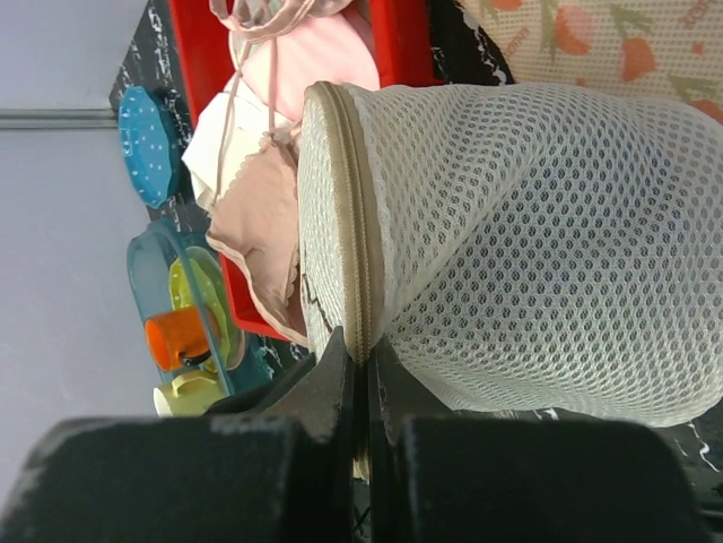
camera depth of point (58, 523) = 2.9 centimeters
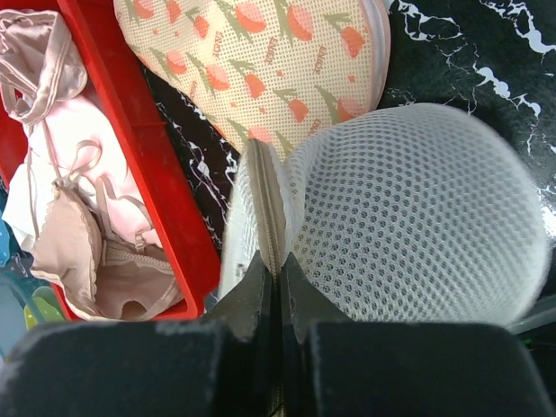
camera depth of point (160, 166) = 39.1 centimeters
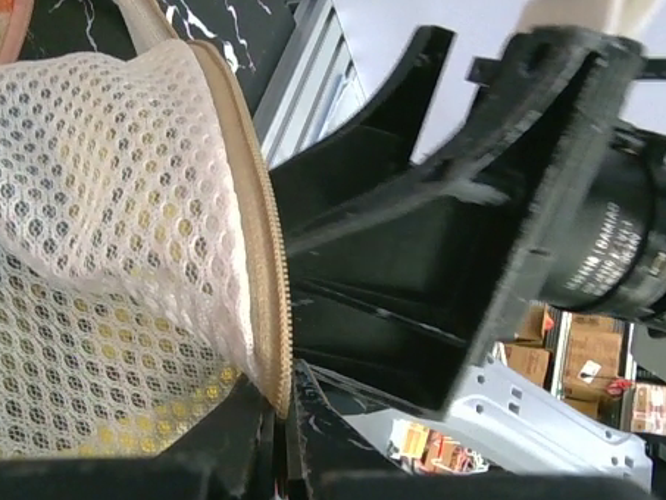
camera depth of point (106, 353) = 14.2 centimeters
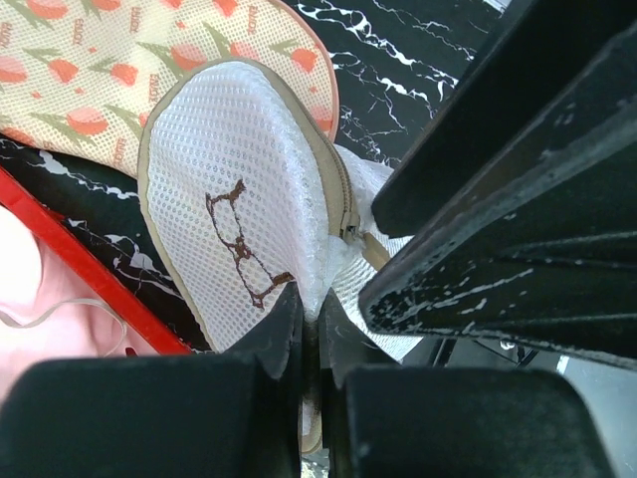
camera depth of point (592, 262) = 7.2 centimeters
